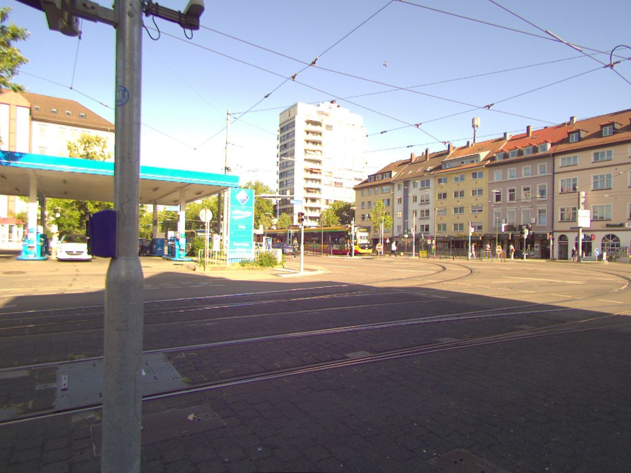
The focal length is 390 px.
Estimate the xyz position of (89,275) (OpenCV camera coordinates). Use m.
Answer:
(-8.34, 1.40, 13.86)

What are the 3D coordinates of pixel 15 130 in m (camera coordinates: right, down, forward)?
(-37.59, -12.76, 46.65)

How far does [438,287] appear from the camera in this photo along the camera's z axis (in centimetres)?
1184

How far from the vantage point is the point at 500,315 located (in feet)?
24.6

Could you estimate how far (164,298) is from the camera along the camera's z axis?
28.3 ft

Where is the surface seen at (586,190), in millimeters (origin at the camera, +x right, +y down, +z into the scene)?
(35537, -5852, 53238)

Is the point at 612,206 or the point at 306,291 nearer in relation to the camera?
the point at 306,291

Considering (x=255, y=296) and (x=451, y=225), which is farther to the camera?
(x=451, y=225)

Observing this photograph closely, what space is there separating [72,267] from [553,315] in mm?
17230

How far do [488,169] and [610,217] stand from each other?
60.8ft

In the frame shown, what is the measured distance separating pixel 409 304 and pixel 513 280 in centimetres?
784

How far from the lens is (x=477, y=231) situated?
66283mm

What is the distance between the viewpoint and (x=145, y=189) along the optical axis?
27984mm

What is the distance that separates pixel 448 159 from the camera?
71941 millimetres

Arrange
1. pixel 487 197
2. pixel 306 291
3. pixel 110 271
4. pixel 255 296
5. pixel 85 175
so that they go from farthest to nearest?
1. pixel 487 197
2. pixel 85 175
3. pixel 110 271
4. pixel 306 291
5. pixel 255 296

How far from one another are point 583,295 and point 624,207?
5015cm

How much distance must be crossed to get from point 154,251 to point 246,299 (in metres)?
24.4

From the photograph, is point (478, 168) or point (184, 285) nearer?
point (184, 285)

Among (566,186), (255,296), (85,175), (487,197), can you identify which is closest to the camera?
(255,296)

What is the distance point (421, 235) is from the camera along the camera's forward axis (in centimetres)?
7581

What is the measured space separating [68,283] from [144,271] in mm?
3388

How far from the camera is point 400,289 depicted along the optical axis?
11.2m

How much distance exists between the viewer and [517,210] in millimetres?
60829
